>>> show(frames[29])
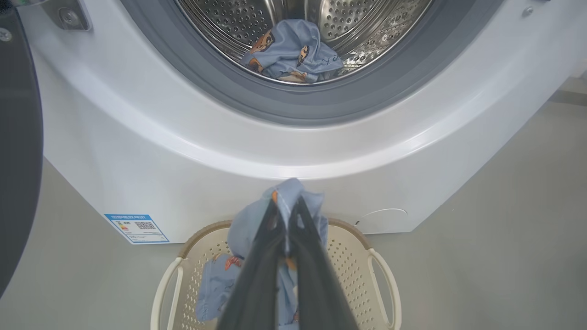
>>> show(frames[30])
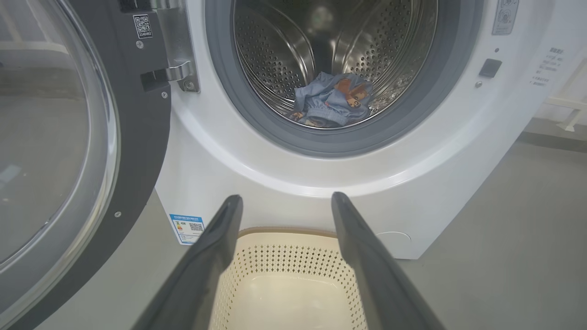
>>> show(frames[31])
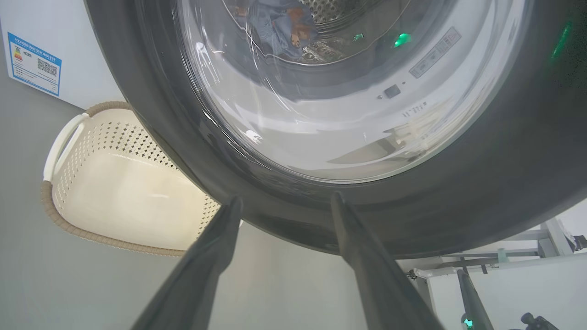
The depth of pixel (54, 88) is 32.0 cm.
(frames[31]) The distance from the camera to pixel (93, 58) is 28.7 cm.
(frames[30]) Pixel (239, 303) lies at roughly 41.4 cm from the camera.
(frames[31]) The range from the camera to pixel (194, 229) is 45.1 cm.
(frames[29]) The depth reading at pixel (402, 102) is 25.3 cm.
